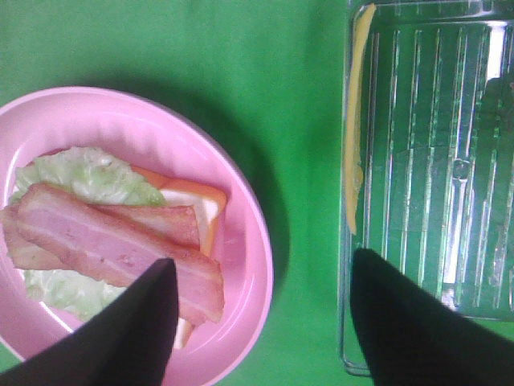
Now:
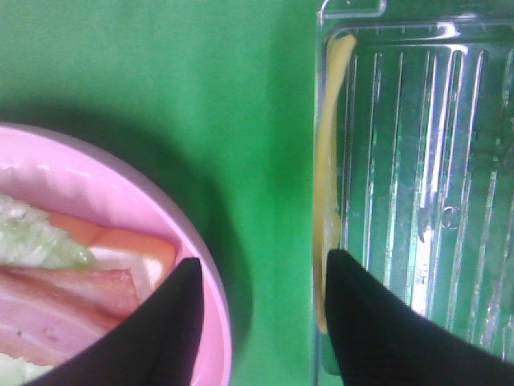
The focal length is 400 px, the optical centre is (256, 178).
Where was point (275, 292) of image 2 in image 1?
[308, 236]
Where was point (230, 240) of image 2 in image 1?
[272, 191]
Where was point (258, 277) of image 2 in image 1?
[294, 223]
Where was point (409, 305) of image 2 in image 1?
[426, 249]
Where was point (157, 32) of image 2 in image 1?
[217, 18]
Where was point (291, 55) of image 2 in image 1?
[325, 33]
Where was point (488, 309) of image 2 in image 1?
[495, 252]
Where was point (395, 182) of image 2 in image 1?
[412, 139]
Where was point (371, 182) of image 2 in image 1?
[391, 140]
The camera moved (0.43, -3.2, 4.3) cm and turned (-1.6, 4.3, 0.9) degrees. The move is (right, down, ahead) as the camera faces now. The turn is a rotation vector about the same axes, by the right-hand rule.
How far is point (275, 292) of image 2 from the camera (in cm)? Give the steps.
Same point in image 1: (308, 236)
Lens distortion: small
With the camera's turn undone = (308, 236) rotated by (1.6, -4.3, -0.9) degrees = (278, 224)
Parallax in y = 224 - 292 = -68 px
Pixels from centre = 224 - 178 = 46 px
Depth = (focal length * move down - pixels from centre * move ahead) / parallax = (400 * (-3.2) - 46 * 4.3) / (-68) = (-1280 - 197.8) / (-68) = -1477.8 / (-68) = 21.7 cm
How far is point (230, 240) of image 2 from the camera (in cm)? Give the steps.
Same point in image 1: (272, 191)
Lens distortion: small
With the camera's turn undone = (272, 191) rotated by (1.6, -4.3, -0.9) degrees = (242, 180)
Parallax in y = 180 - 240 = -60 px
Pixels from centre = 180 - 178 = 2 px
Depth = (focal length * move down - pixels from centre * move ahead) / parallax = (400 * (-3.2) - 2 * 4.3) / (-60) = (-1280 - 8.6) / (-60) = -1288.6 / (-60) = 21.5 cm
